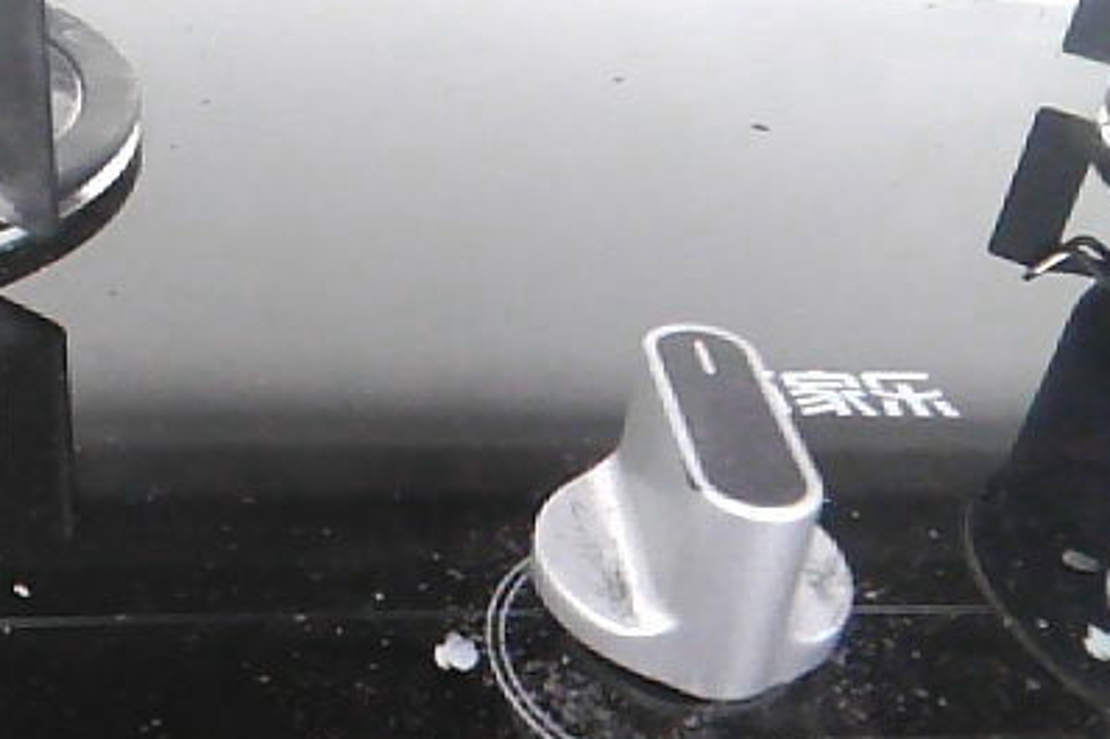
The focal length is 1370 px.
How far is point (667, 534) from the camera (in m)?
0.165
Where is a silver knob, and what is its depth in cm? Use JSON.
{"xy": [690, 561], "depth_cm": 16.1}
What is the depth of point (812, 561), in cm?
17.7
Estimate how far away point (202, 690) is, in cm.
17.9
